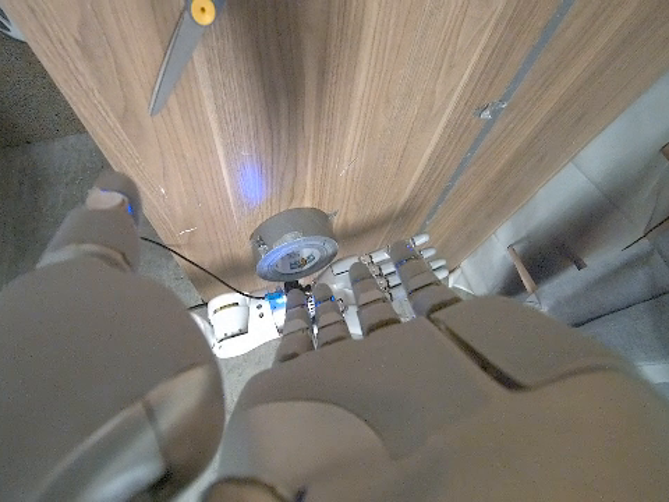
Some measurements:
Comparing the spot at pixel [605, 272] and the blade at pixel [177, 63], the smaller distance from the camera belongs to the blade at pixel [177, 63].
Comparing the spot at pixel [165, 176] and the spot at pixel [567, 201], the smaller distance from the camera belongs to the spot at pixel [165, 176].
Comparing the spot at pixel [604, 321] and the spot at pixel [449, 29], the smaller distance from the camera belongs to the spot at pixel [449, 29].
A straight line from the blade at pixel [177, 63] to the spot at pixel [154, 21] would be 3 cm long.
